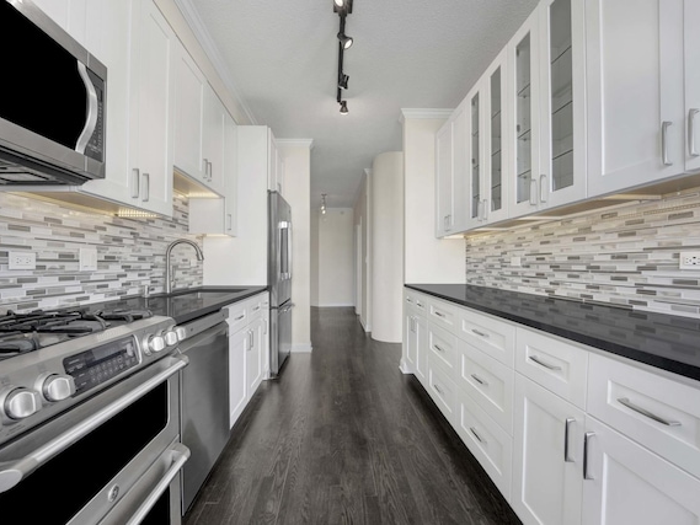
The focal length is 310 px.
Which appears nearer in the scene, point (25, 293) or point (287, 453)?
point (25, 293)

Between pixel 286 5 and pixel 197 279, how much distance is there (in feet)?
7.18

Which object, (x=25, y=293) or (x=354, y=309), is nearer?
(x=25, y=293)

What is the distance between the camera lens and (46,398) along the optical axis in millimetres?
607

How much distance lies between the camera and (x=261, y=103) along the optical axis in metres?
3.24

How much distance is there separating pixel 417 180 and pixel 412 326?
1541mm

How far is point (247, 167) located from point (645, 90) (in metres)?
2.77

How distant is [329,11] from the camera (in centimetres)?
207

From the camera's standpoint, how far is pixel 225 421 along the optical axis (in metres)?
1.78

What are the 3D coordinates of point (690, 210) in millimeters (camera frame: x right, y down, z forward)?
(1308, -198, 1252)

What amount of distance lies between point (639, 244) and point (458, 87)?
7.35 feet

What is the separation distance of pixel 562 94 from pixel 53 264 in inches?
96.9

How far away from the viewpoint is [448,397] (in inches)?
82.3

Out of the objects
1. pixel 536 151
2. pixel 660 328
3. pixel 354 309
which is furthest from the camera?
pixel 354 309

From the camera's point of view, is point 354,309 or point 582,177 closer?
point 582,177

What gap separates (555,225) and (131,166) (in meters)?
2.35

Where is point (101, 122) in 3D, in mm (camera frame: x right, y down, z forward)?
(-941, -529, 1149)

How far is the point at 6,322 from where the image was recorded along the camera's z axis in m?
0.94

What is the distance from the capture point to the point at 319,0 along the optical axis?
1992 mm

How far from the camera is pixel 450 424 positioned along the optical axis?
2136 millimetres

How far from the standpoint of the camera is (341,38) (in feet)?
6.90

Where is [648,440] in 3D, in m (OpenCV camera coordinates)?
(0.73, 0.44, 0.79)

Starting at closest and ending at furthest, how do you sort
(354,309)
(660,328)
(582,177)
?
(660,328)
(582,177)
(354,309)
